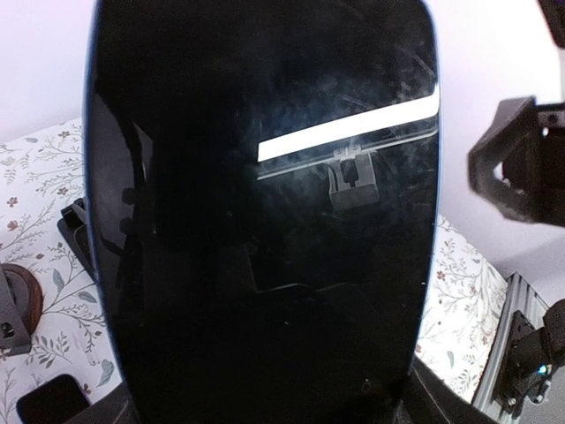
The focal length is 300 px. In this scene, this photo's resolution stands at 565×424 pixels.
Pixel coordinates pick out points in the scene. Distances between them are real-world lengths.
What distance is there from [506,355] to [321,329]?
0.484 m

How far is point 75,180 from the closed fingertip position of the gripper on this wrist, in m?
0.372

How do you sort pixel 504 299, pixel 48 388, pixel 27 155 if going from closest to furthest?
1. pixel 48 388
2. pixel 27 155
3. pixel 504 299

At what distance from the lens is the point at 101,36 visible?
1.67 inches

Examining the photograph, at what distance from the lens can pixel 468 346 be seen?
1.119ft

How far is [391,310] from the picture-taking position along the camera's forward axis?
0.063 metres

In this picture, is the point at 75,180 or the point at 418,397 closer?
the point at 418,397

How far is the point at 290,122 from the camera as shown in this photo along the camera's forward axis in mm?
53

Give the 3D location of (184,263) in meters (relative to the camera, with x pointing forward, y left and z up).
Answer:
(0.054, 0.018, -0.010)

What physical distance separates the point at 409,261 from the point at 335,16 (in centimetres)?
5.4

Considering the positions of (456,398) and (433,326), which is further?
(433,326)

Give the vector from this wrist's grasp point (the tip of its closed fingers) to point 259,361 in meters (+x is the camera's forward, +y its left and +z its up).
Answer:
(-0.033, 0.005, 0.018)

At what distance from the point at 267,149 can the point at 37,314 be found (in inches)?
12.01

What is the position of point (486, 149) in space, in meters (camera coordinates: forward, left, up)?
(0.093, -0.078, 0.022)

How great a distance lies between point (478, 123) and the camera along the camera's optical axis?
45.7 centimetres

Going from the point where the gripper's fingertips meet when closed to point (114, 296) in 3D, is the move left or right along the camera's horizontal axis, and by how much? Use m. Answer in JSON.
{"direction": "left", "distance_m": 0.033}

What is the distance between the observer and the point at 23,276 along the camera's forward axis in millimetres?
227

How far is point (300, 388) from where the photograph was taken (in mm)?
63

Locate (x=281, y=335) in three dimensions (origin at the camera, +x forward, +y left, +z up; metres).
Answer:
(0.060, 0.000, -0.027)

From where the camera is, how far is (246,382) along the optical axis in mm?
61

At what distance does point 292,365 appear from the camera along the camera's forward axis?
0.062m

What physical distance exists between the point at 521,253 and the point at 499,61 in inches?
14.78

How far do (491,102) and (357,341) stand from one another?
558 mm

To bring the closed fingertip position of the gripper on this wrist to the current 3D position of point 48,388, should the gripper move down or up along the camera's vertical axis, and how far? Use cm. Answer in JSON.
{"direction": "down", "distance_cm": 10.3}

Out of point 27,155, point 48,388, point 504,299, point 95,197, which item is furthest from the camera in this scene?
point 504,299

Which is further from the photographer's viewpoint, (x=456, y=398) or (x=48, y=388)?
(x=48, y=388)
